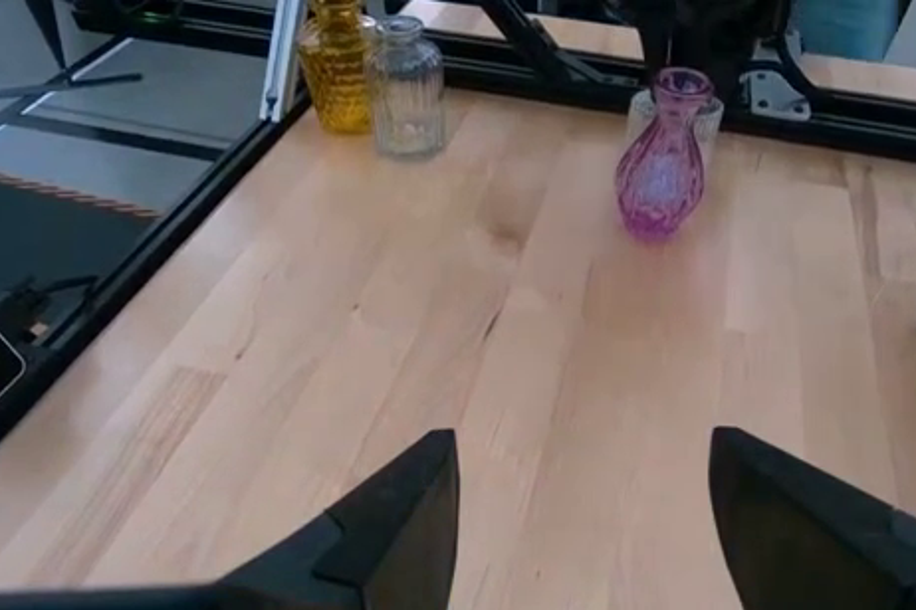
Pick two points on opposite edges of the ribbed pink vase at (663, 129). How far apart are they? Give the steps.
Real size: about 11.5 cm
Edge pixels: (653, 241), (670, 68)
Size in the image = sqrt((670 - 653)^2 + (241 - 68)^2) = 174 px
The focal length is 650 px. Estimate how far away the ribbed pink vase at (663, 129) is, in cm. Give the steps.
Distance = focal length * real size / size in the image = 650 * 11.5 / 174 = 43.0 cm
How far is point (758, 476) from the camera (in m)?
0.088
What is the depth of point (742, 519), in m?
0.093
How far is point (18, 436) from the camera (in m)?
0.341
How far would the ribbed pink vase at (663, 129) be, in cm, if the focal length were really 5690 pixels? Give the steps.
Distance = focal length * real size / size in the image = 5690 * 11.5 / 174 = 376.1 cm
